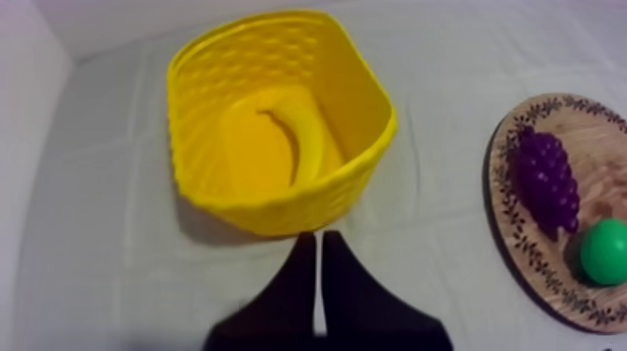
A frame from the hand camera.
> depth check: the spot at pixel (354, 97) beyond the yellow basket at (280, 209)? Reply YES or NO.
YES.
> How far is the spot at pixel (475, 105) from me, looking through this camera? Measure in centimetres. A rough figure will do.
The depth is 43 centimetres.
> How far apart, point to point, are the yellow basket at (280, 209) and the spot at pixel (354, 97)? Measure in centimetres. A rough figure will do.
Roughly 15 centimetres in a straight line.
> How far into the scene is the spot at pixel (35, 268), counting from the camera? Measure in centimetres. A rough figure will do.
It's about 37 centimetres away.
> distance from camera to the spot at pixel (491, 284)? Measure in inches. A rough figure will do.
Somewhere near 13 inches.
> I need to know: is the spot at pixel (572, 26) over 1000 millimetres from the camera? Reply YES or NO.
NO.
